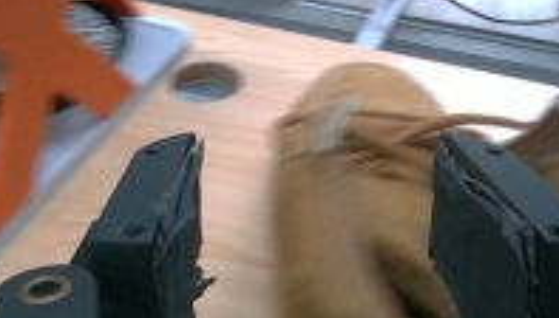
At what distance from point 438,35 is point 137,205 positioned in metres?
1.688

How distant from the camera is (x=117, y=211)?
0.079 metres

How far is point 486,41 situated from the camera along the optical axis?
5.425ft

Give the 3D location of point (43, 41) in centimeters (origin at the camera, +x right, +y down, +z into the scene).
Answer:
(-11.6, -5.8, 29.9)

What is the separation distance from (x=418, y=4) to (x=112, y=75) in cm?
156.0

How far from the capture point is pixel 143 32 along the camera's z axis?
0.453 metres

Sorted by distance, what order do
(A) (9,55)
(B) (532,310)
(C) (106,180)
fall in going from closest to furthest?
(B) (532,310) → (A) (9,55) → (C) (106,180)

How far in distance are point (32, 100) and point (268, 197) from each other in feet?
0.439

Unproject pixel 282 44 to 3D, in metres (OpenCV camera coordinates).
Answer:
(0.002, -0.087, 0.465)

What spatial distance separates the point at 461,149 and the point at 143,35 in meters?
0.388

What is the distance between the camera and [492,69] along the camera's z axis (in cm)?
155.7

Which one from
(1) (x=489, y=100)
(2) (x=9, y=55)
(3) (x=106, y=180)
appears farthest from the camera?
(1) (x=489, y=100)

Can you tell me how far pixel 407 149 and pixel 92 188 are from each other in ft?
0.624

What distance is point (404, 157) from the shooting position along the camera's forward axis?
23.9 cm

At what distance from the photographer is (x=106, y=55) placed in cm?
38.3

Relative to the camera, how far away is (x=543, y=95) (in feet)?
1.378

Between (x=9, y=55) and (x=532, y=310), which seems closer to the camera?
(x=532, y=310)

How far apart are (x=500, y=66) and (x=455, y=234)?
1.584m

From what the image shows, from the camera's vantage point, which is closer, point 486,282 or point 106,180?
point 486,282

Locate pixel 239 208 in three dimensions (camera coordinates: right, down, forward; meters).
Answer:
(-0.022, 0.027, 0.339)

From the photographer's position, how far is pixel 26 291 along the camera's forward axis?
67 millimetres

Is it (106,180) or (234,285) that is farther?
(106,180)

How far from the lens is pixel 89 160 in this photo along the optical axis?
14.34 inches
